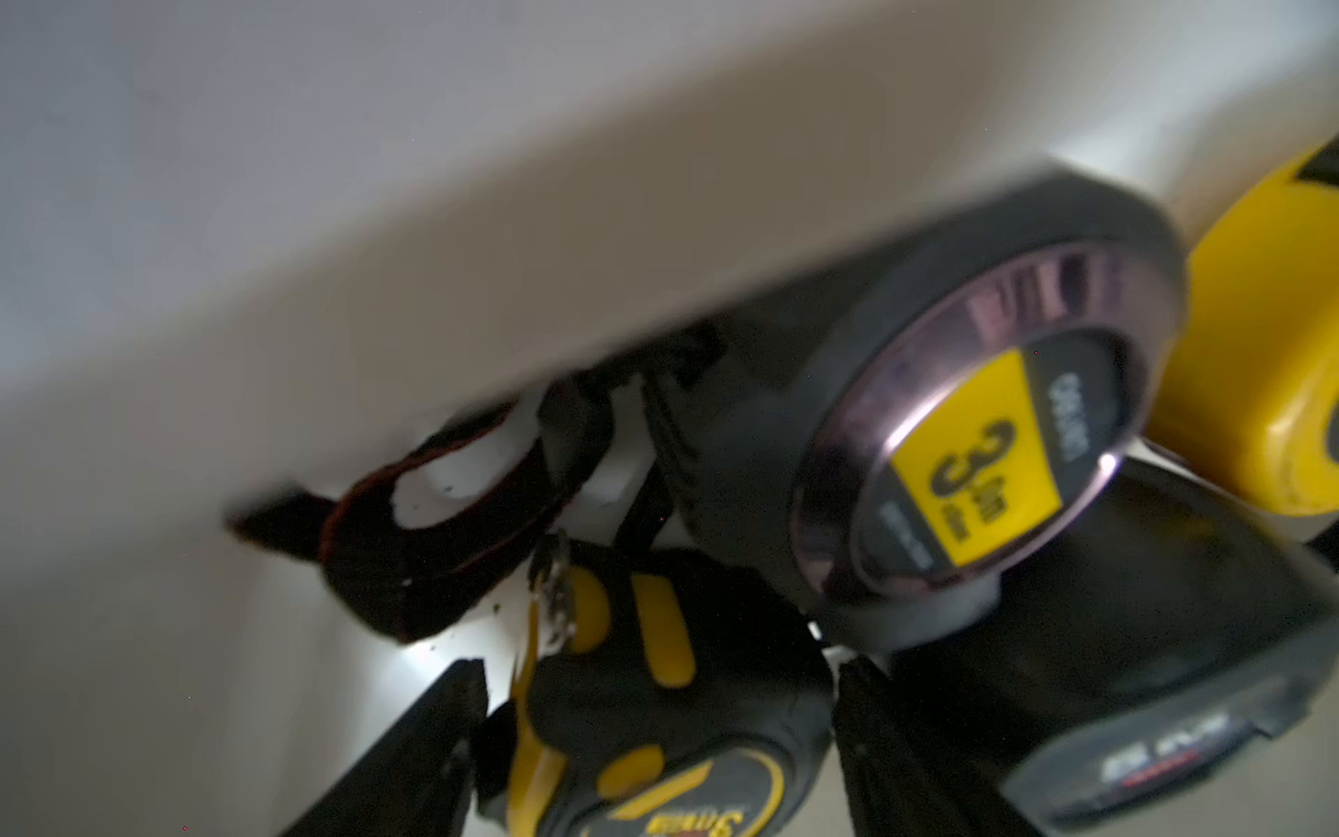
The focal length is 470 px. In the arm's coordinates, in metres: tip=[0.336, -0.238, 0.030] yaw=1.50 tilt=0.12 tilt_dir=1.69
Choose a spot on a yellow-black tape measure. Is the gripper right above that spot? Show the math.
Yellow-black tape measure: pixel (674, 754)
Going straight down, the gripper lands at: (662, 675)
Gap right in the image ≈ -0.001 m
Gap up in the image ≈ 0.010 m (as if seen from straight overhead; perspective puts the point's pixel below the landing spot)
Image right, in the arm's axes = (cos(yaw), sin(yaw)) = (cos(1.50), sin(1.50)) = (0.071, 0.997)
Image up, in the arm's axes = (-sin(yaw), cos(yaw)) = (-0.997, 0.071)
Move = gap right × image right + gap up × image up = -0.001 × (0.071, 0.997) + 0.010 × (-0.997, 0.071) = (-0.010, 0.000) m
New position = tip + move = (0.336, -0.238) + (-0.010, 0.000) = (0.326, -0.238) m
Distance to move = √((-0.010)² + 0.000²) = 0.010 m
Lined up (within 0.02 m)? 0.010 < 0.02, so yes
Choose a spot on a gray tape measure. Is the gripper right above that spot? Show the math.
Gray tape measure: pixel (971, 464)
Going straight down, the gripper lands at: (662, 675)
Gap right in the image ≈ 0.032 m
Gap up in the image ≈ 0.059 m
Image right, in the arm's axes = (cos(yaw), sin(yaw)) = (cos(1.50), sin(1.50)) = (0.071, 0.997)
Image up, in the arm's axes = (-sin(yaw), cos(yaw)) = (-0.997, 0.071)
Move = gap right × image right + gap up × image up = 0.032 × (0.071, 0.997) + 0.059 × (-0.997, 0.071) = (-0.057, 0.036) m
New position = tip + move = (0.336, -0.238) + (-0.057, 0.036) = (0.279, -0.202) m
Distance to move = √((-0.057)² + 0.036²) = 0.067 m
Lined up (within 0.02 m)? 0.067 ≥ 0.02, so no
